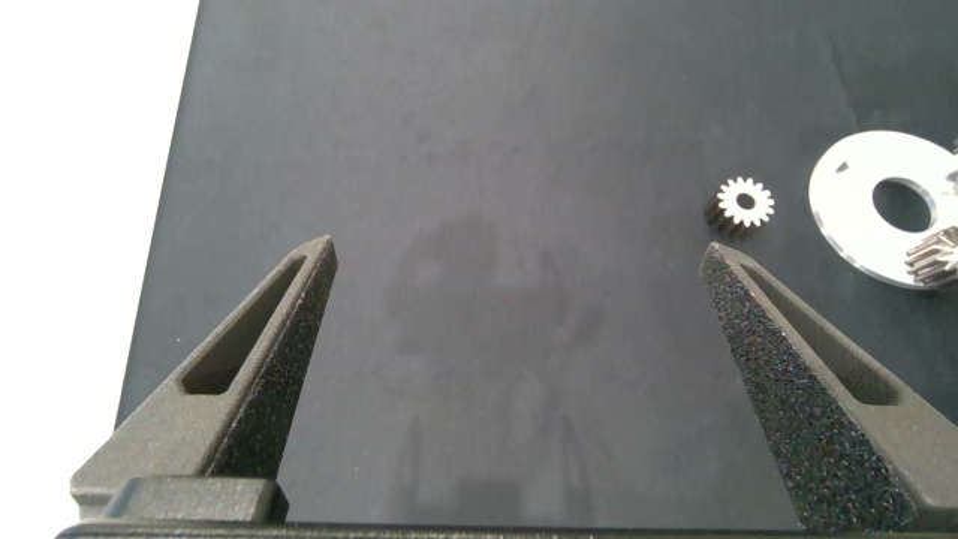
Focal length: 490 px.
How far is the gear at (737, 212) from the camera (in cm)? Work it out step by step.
Real span ≈ 4.7 cm
Opposite edges: (722, 232), (761, 183)
Span in the image = √((761 - 722)² + (232 - 183)²) = 63 px
Depth = focal length · real span / span in the image = 490 · 4.7 / 63 = 36.6 cm
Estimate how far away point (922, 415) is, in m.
0.07
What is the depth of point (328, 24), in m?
0.47
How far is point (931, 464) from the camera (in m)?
0.07
